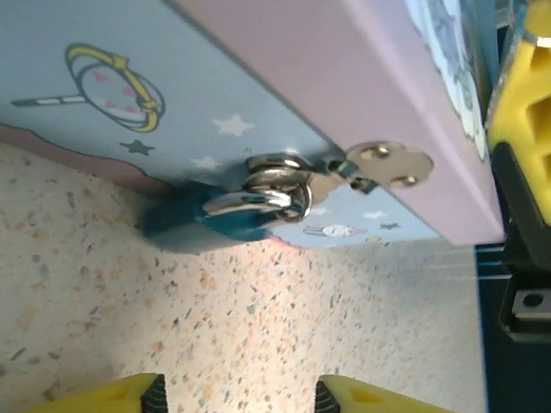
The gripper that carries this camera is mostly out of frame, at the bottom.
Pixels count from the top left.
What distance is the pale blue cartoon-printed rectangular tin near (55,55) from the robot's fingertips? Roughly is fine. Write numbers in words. Eight centimetres
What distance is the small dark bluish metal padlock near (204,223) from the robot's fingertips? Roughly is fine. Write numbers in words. Four centimetres
